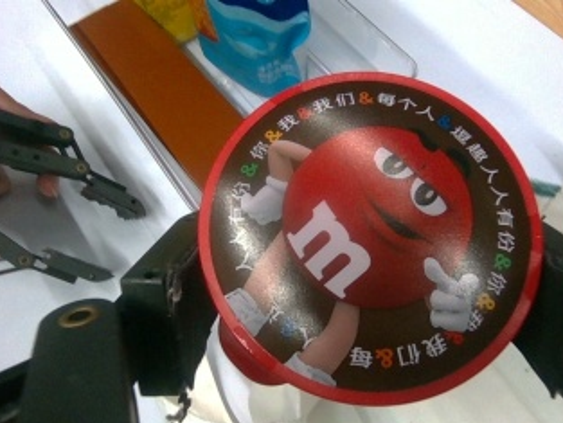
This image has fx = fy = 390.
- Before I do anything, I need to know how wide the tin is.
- 2.6 inches
